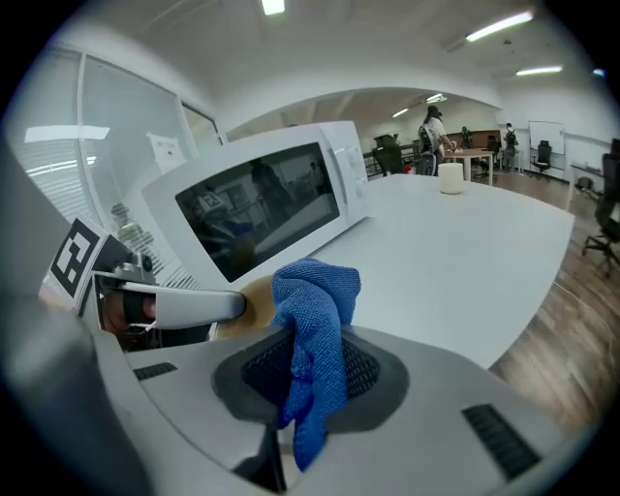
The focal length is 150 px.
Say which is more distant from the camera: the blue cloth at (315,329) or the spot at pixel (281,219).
spot at pixel (281,219)
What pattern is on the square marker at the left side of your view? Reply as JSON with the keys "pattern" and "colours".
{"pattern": "blocky fiducial marker", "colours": ["black", "white"]}
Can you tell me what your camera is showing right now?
A gripper is holding a crumpled cloth beside a microwave on a white table, in a large room with people, chairs and desks in the background.
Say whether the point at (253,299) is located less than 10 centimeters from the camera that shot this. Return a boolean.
false
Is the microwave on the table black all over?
No, the microwave's body is white, with a dark window in its door.
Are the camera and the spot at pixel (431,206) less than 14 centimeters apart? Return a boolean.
false
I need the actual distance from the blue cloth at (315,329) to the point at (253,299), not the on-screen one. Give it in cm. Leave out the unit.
8.2
